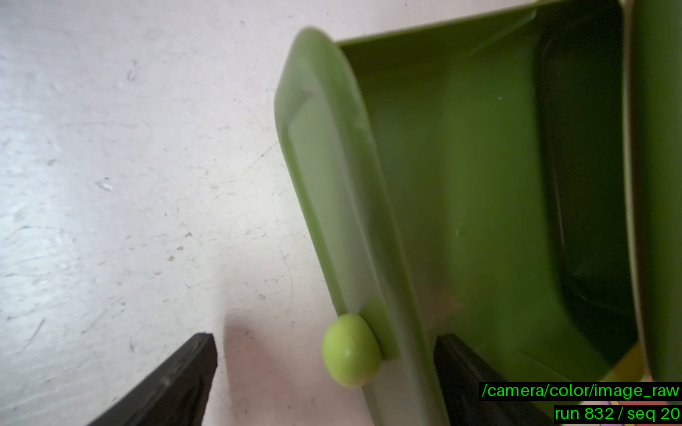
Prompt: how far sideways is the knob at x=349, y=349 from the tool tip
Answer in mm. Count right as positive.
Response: +6

